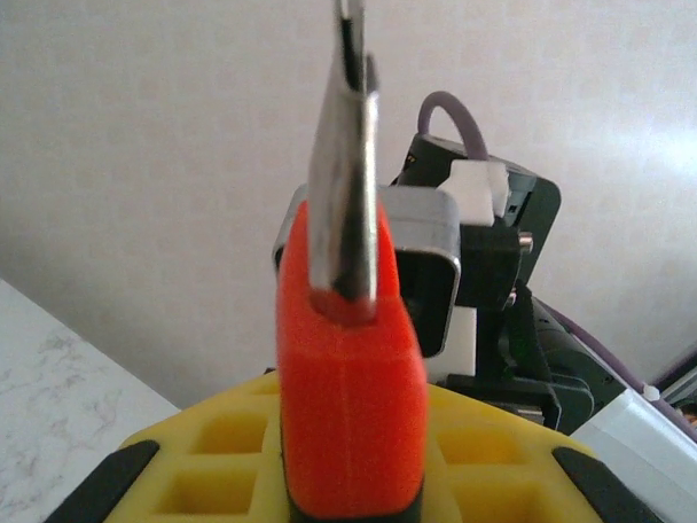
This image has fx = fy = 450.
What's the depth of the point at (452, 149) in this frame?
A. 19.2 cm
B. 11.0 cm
A. 19.2 cm

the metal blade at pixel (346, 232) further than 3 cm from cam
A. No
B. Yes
B. Yes

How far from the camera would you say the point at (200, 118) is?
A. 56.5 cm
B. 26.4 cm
A. 56.5 cm

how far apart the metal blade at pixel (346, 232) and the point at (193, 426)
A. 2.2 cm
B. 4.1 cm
B. 4.1 cm

